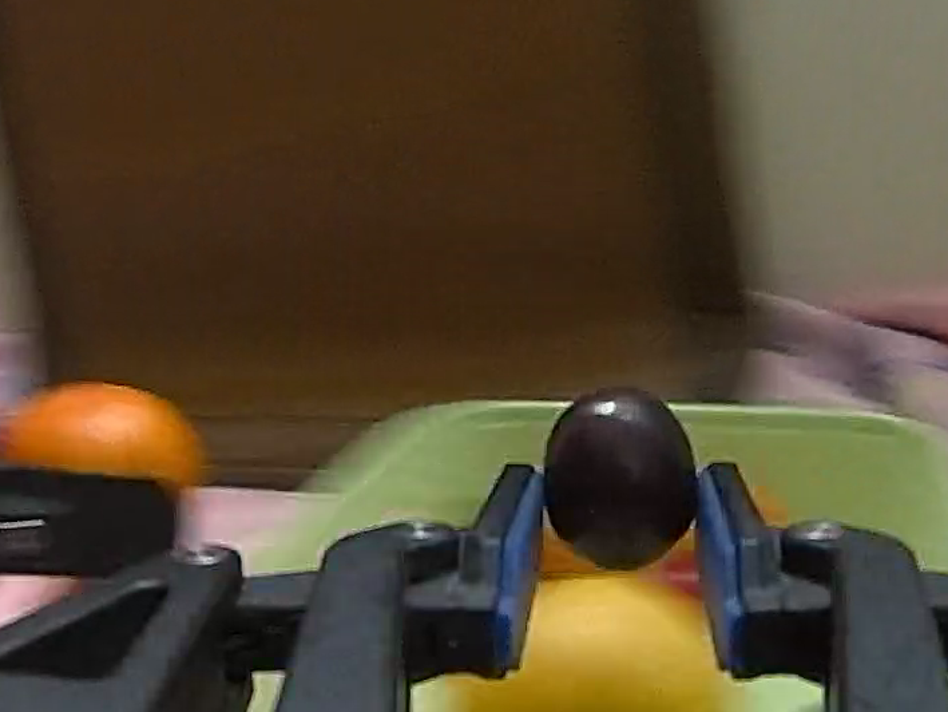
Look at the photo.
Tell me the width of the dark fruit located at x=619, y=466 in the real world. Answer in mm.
approximately 21 millimetres
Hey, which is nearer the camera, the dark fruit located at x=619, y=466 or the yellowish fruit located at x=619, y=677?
the dark fruit
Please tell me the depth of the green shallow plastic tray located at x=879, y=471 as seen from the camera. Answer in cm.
approximately 29.3 centimetres
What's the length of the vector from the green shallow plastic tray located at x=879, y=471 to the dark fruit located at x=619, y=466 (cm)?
approximately 18.0 centimetres
